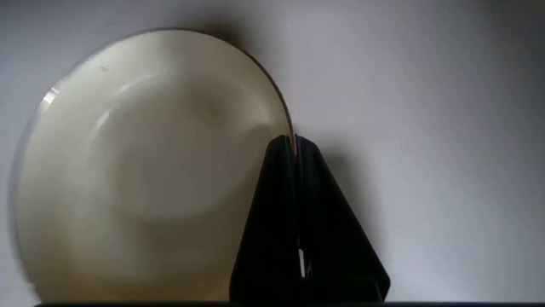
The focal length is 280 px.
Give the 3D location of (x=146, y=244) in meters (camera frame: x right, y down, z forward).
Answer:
(-0.071, 0.052, 0.158)

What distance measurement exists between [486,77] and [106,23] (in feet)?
0.769

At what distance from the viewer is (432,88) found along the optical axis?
142 mm

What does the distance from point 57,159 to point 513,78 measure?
0.248 metres

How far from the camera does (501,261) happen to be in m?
0.132

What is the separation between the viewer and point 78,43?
7.59 inches

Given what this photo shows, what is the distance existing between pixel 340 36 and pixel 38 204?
7.30 inches

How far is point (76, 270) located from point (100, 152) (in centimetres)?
6.6

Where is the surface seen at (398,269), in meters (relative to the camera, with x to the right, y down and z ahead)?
(0.063, 0.058, 0.137)

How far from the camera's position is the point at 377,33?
0.149 metres

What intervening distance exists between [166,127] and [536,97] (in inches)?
7.68

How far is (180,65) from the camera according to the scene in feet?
0.527

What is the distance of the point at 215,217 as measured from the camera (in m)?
0.157

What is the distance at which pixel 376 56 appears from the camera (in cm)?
14.7

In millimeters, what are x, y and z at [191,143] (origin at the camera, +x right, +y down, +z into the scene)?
(-47, -5, 162)

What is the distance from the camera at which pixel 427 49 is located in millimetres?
145

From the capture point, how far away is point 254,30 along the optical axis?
162 millimetres

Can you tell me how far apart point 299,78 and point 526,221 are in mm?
131
